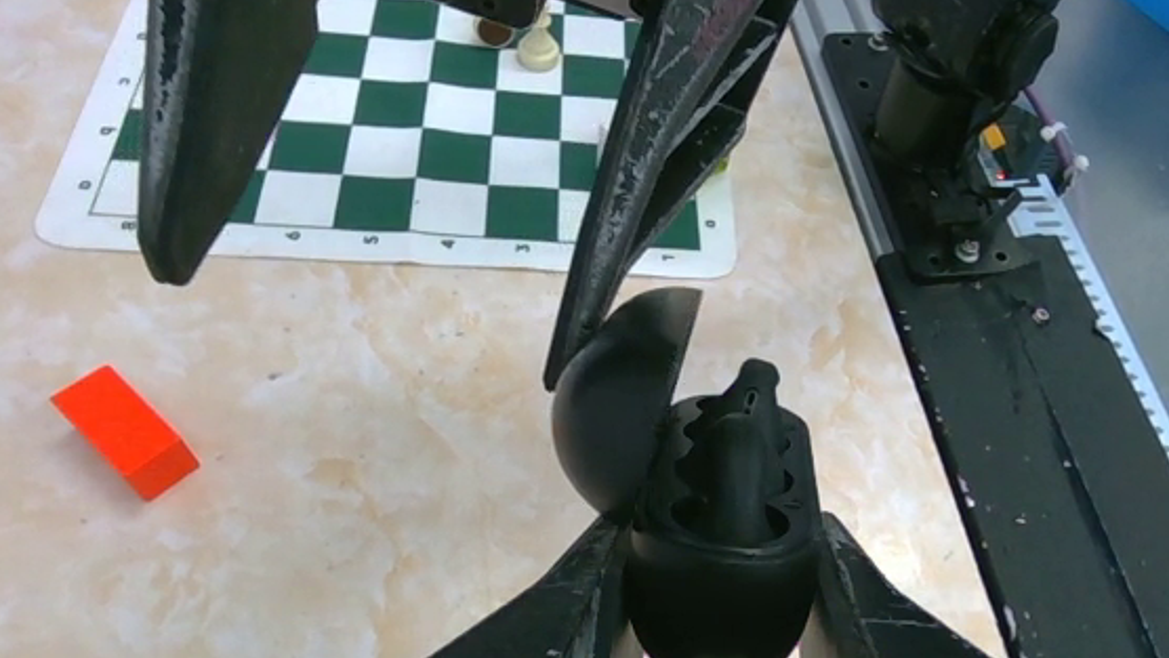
What's the real length of the small red block, longest dimension?
A. 12.9 centimeters
B. 8.5 centimeters
C. 5.6 centimeters
=> C. 5.6 centimeters
Guess how far the small red block is from the lens.
A. 35.5 centimeters
B. 60.6 centimeters
=> A. 35.5 centimeters
